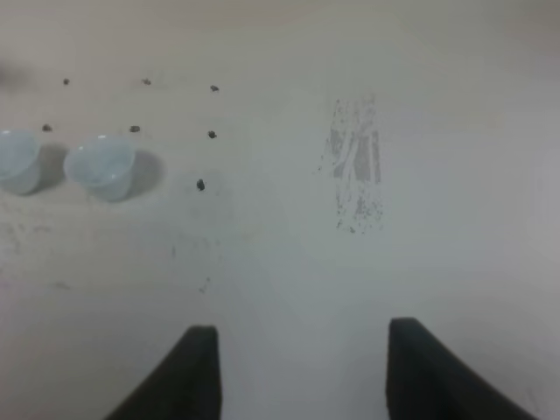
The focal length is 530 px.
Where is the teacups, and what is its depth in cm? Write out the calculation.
Pixel: (101, 167)
Edges: (79, 147), (131, 181)
Apparent size = √((131 - 79)² + (181 - 147)²) = 62 px
Real size ≈ 5.2 cm
Distance = focal length · real size / apparent size = 530 · 5.2 / 62 = 44.5 cm
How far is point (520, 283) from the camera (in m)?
0.406
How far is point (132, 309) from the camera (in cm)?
40.6
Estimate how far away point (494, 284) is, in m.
0.406
